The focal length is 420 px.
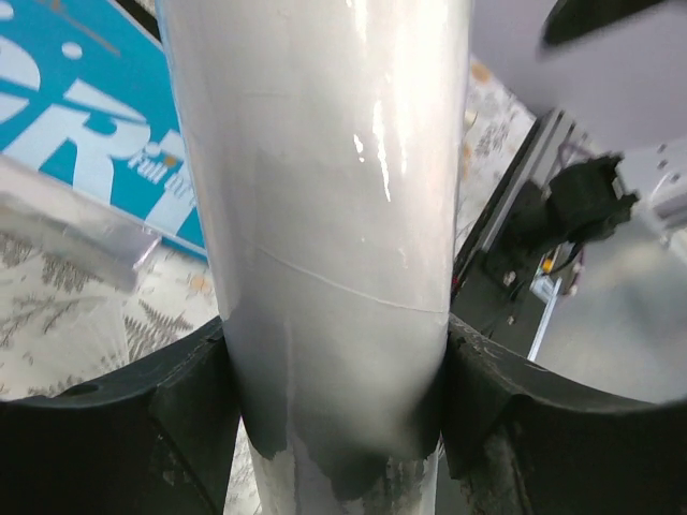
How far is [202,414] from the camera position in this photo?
9.6 cm

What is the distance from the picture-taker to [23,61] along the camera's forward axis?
1.190ft

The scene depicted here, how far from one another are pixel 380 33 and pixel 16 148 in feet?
1.258

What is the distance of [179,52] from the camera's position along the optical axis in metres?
0.074

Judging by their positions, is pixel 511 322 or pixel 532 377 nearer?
pixel 532 377

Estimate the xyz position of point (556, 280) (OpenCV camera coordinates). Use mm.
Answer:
(292, 26, 575)

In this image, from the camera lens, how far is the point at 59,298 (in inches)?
12.75

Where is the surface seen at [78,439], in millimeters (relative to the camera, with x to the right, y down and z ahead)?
(-34, 22, 52)

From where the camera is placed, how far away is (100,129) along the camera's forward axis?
0.370 m

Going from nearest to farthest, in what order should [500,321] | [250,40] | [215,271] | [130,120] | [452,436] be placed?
[250,40] < [215,271] < [452,436] < [130,120] < [500,321]

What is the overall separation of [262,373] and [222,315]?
0.017 meters

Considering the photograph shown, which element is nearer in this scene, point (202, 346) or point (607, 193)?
point (202, 346)

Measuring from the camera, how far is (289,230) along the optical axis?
3.04 inches

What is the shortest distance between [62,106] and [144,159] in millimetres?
80

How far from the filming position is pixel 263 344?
0.298 feet

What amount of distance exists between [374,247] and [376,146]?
1.9cm

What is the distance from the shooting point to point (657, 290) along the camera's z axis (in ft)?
2.226

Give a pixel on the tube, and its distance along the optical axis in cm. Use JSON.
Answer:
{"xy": [333, 214], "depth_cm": 7.6}
